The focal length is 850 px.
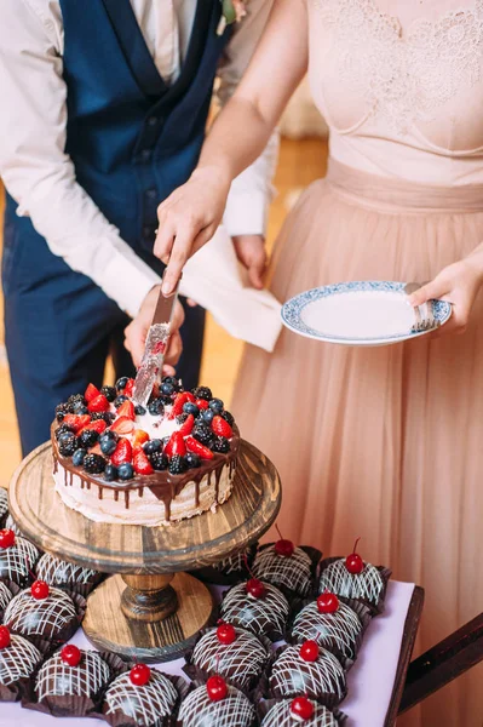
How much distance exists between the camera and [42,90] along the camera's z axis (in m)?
1.65

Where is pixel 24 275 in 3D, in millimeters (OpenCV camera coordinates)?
(-496, -201, 1941)

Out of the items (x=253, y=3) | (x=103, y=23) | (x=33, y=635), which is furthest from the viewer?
(x=253, y=3)

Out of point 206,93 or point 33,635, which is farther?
point 206,93

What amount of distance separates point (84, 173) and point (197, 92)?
12.1 inches

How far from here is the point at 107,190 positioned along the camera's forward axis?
6.14 ft

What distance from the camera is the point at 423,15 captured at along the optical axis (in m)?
1.53

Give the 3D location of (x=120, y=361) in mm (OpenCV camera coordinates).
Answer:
(-313, -5, 2193)

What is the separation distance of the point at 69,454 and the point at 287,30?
1.00m

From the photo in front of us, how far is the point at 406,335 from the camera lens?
1334mm

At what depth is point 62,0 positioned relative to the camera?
1.60m

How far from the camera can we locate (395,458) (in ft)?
5.66

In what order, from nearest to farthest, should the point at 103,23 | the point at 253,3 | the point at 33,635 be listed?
the point at 33,635, the point at 103,23, the point at 253,3

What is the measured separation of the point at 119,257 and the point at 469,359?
75cm

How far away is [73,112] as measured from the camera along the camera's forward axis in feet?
5.78

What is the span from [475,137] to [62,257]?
2.97 feet

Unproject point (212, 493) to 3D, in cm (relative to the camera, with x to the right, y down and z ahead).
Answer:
(-4, 19, 121)

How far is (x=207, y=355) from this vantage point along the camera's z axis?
3.76m

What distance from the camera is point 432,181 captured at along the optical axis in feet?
5.38

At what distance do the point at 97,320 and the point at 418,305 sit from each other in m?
0.83

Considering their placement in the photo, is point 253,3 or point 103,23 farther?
point 253,3

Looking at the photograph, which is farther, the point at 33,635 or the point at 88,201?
the point at 88,201

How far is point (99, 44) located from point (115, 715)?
1.24 metres
